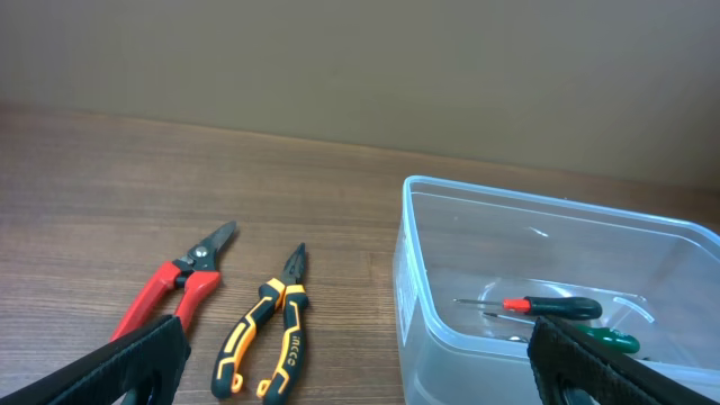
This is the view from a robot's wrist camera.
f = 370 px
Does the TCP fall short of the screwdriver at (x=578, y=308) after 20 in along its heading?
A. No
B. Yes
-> A.
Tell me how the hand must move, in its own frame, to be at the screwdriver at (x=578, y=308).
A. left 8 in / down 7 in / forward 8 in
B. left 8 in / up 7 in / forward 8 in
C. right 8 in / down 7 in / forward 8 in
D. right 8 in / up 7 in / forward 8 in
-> C.
